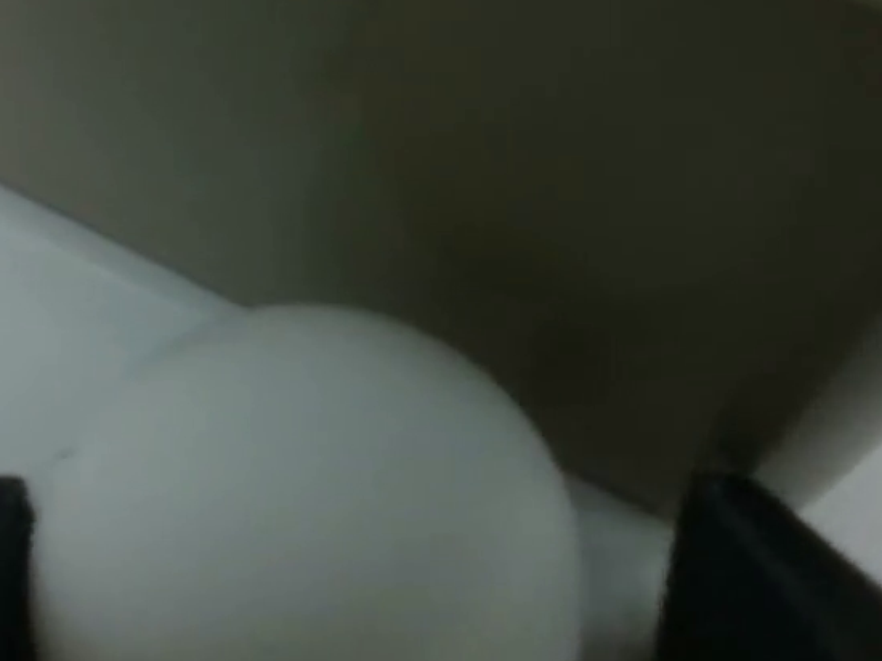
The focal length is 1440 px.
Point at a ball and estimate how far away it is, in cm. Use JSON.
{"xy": [308, 571], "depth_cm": 9.8}
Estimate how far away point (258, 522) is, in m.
0.100
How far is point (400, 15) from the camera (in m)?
0.089
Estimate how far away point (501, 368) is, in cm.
12.4
